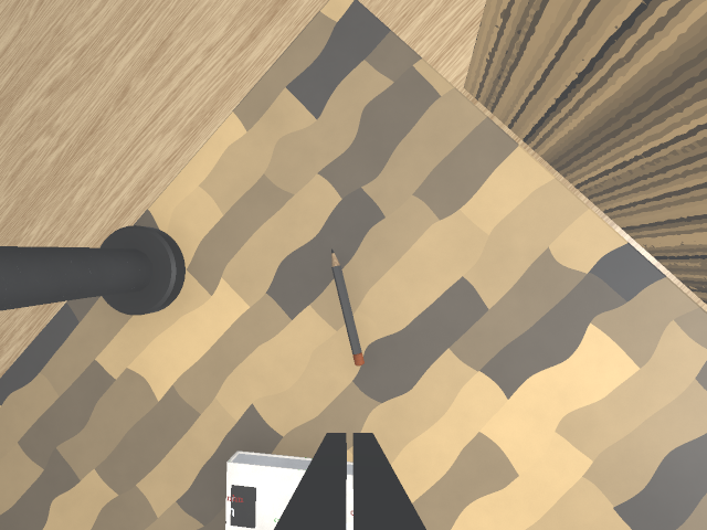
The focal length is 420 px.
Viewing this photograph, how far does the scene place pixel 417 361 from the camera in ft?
1.308

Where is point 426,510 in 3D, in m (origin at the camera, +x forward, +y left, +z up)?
(0.398, -0.069, -0.231)

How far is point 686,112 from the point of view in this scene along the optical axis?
62.8 cm

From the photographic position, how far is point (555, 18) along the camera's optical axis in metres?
0.682

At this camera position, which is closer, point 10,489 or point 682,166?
point 10,489

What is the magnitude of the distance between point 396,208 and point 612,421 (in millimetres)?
269

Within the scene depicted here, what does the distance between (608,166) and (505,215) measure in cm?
69.8

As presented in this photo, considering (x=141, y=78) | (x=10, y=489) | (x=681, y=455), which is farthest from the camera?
(x=141, y=78)

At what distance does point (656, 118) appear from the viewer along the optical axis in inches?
27.05

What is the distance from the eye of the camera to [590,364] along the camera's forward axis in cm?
37.5

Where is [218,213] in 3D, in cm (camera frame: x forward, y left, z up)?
(42.7, 13.6, 5.2)

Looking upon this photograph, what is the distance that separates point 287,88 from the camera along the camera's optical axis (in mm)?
415

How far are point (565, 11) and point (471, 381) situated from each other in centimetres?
60.4

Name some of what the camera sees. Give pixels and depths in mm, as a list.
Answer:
- pencil (347, 310): 399 mm

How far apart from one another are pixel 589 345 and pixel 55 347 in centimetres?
53.6

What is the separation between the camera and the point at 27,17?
138.8 cm

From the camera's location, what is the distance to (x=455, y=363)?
0.393m

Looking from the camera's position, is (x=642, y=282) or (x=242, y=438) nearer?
(x=642, y=282)
